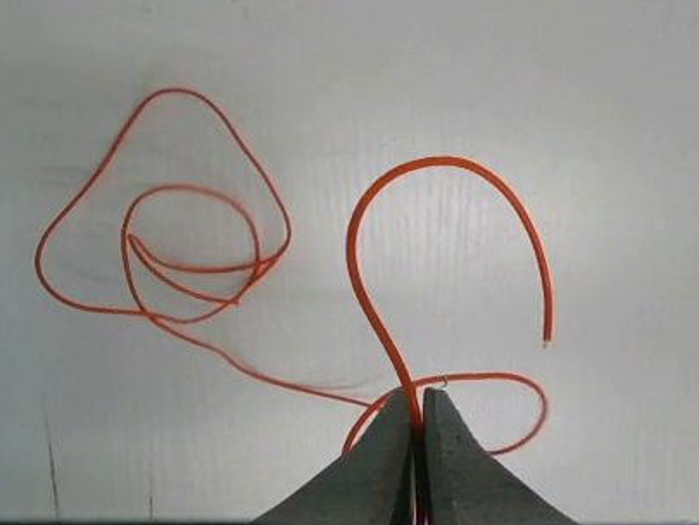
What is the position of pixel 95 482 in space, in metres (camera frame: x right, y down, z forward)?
(-0.120, 0.104, 0.321)

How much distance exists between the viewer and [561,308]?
0.33 metres

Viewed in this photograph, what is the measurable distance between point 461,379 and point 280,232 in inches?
4.43

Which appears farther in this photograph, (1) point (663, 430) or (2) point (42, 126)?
(1) point (663, 430)

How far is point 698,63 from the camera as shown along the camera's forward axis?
0.33 m

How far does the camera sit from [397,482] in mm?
91

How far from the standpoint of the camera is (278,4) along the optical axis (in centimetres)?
30.5

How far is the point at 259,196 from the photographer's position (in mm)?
312

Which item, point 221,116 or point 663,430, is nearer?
point 221,116

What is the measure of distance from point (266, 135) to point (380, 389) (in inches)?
5.07

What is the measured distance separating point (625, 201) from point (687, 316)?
0.07m

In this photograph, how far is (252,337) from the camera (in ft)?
1.04

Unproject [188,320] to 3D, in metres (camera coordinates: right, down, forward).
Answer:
(-0.074, 0.027, 0.315)

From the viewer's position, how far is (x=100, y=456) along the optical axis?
0.32m

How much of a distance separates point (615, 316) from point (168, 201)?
221mm

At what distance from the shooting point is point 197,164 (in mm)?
308

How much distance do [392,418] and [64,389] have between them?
0.783 feet

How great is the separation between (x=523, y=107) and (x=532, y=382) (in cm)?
13.4

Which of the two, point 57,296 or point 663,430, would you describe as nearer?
point 57,296

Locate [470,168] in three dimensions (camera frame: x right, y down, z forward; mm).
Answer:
(55, -44, 320)

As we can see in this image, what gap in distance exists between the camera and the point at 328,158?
31.3 cm
